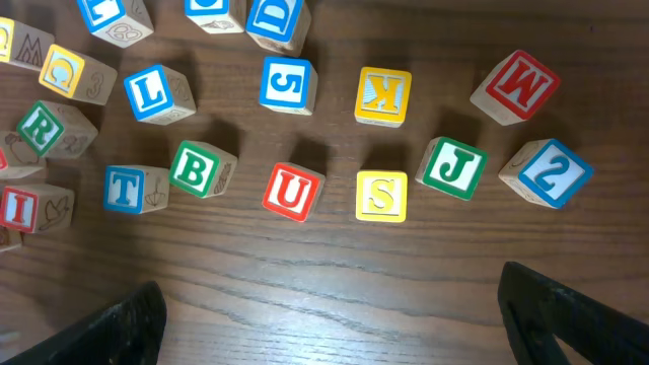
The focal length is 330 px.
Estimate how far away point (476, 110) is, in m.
0.216
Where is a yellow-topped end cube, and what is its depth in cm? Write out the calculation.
Location: (64, 65)
Edges: (54, 91), (69, 50)
Size in the image = √((69 − 54)² + (91 − 50)²) = 44 px
Real size ≈ 3.0 cm
Distance from the camera = focal length × real size ÷ size in the image = 330 × 3.0 ÷ 44 = 22.5 cm
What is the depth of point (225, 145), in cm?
24.3
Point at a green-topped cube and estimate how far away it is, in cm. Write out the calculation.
Location: (451, 167)
Edges: (424, 156), (480, 178)
Size in the image = √((480 − 424)² + (178 − 156)²) = 60 px
Real size ≈ 3.4 cm
Distance from the camera = focal length × real size ÷ size in the image = 330 × 3.4 ÷ 60 = 18.7 cm
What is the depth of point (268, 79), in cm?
20.5
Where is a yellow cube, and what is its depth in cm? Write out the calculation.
Location: (381, 186)
Edges: (357, 195), (407, 197)
Size in the image = √((407 − 357)² + (197 − 195)²) = 50 px
Real size ≈ 2.9 cm
Distance from the camera = focal length × real size ÷ size in the image = 330 × 2.9 ÷ 50 = 19.1 cm
